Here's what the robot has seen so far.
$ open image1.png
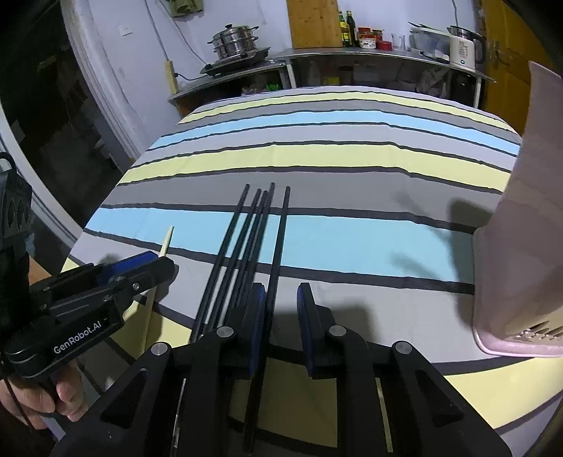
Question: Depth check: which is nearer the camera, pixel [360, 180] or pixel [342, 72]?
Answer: Pixel [360, 180].

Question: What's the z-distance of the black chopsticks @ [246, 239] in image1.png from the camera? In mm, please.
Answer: 163 mm.

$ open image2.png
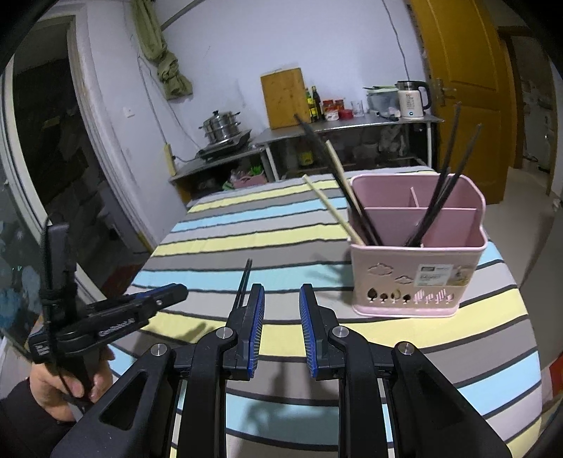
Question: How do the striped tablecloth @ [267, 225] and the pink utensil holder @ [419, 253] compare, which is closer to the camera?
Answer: The pink utensil holder.

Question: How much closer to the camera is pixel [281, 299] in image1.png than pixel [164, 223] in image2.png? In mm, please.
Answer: 1240 mm.

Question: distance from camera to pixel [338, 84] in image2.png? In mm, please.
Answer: 1245 mm.

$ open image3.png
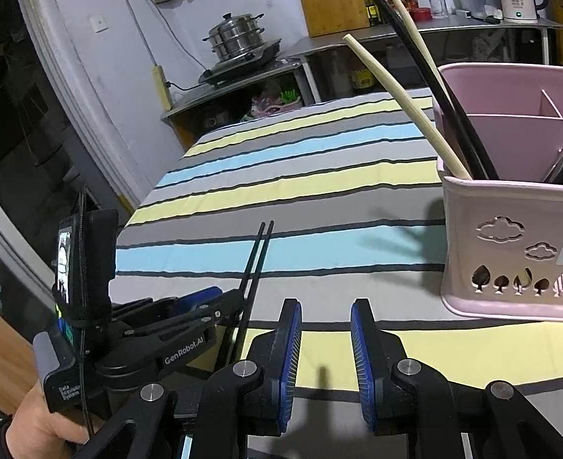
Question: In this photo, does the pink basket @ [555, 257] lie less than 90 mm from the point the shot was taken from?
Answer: No.

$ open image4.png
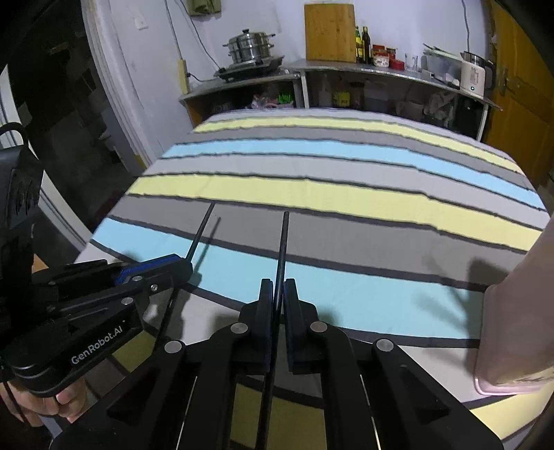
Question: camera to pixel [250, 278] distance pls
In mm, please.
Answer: 170 mm.

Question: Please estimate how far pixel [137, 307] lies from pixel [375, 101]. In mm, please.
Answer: 1452 mm.

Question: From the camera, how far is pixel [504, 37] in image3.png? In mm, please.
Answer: 940 mm.

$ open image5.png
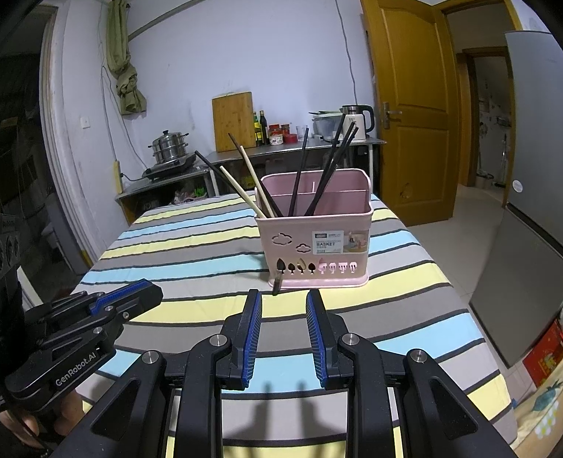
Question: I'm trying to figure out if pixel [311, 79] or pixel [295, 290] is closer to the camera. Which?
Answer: Pixel [295, 290].

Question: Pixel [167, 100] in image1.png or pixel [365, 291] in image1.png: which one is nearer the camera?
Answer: Pixel [365, 291] in image1.png.

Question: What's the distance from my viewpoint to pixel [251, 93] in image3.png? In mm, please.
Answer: 1373 mm.

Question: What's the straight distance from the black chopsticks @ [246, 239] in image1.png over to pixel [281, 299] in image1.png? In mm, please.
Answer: 56 mm.

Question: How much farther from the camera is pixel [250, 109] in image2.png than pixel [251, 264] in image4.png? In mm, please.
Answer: 1289 mm.

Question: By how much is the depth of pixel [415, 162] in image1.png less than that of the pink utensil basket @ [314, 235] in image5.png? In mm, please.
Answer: 99 mm.

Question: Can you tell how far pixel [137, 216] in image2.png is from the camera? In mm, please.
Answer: 1219 mm.

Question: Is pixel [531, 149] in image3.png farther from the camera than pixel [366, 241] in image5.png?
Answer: No.

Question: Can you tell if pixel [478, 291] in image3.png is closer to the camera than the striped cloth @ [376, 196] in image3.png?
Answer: Yes.

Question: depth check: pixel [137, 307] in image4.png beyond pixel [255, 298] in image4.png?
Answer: No.

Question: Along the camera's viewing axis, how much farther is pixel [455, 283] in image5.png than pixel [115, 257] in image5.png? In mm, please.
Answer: 605 mm.

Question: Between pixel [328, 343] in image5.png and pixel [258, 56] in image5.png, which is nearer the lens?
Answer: Pixel [328, 343] in image5.png.

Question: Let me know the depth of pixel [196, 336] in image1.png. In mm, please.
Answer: 124 mm.

